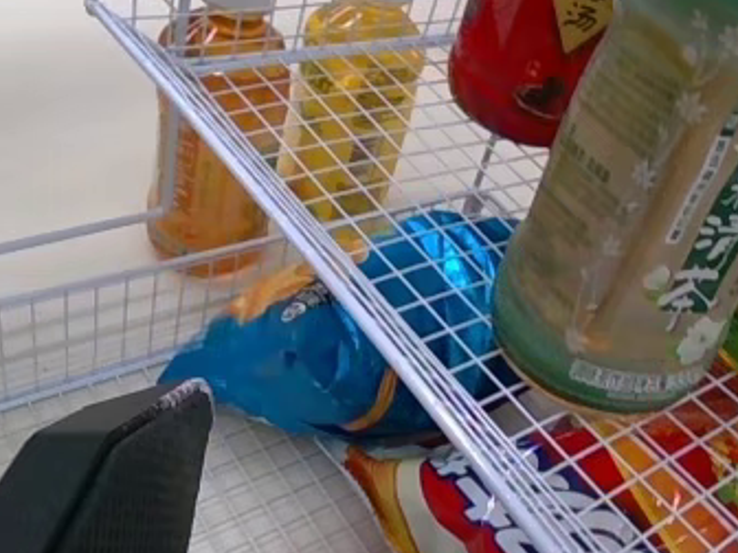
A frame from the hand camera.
Operator: Give me the depth of the point at x=20, y=466. Give it in mm.
Robot: 74 mm
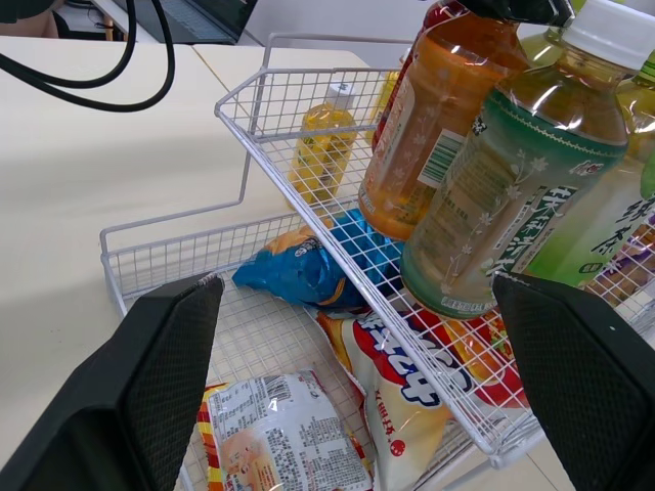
Operator: Give me the depth of the point at x=115, y=314. Give it in mm.
Robot: 321 mm
